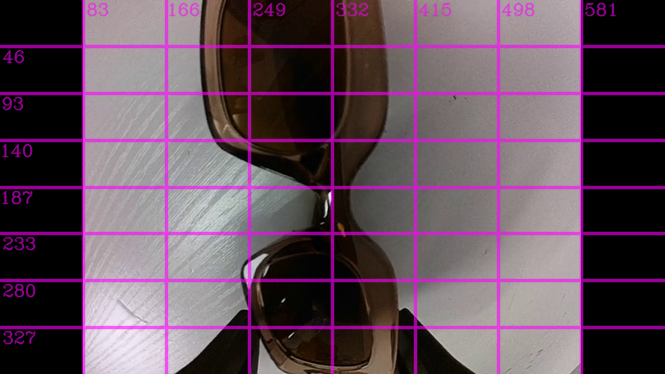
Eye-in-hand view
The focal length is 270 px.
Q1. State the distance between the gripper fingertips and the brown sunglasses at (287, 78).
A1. The distance separating the brown sunglasses at (287, 78) from the fingertips is 8.6 cm.

